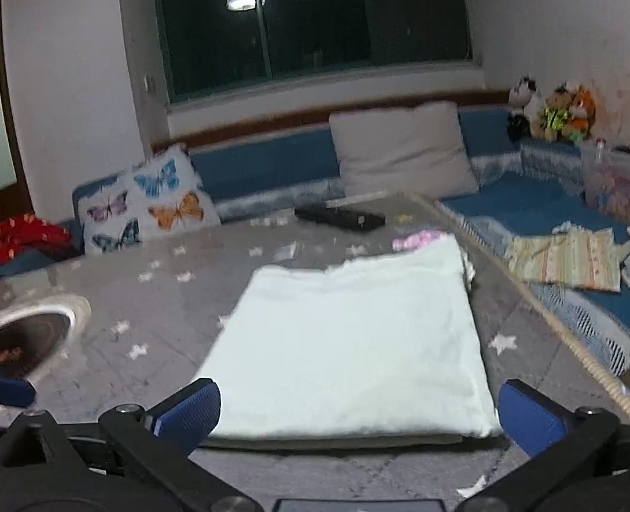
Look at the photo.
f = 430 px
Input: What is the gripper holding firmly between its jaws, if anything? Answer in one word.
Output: Nothing
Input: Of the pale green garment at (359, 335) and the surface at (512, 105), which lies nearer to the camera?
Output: The pale green garment at (359, 335).
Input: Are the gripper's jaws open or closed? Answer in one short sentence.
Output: The gripper's jaws are open.
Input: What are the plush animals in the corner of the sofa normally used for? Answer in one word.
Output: Play
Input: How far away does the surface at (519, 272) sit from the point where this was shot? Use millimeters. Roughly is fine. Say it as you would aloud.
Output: One thousand thirty-six millimetres.
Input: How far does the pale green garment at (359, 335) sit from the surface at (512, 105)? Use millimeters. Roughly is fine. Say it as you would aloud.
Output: Two thousand one hundred twenty millimetres.
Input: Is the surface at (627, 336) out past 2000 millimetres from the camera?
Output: No.
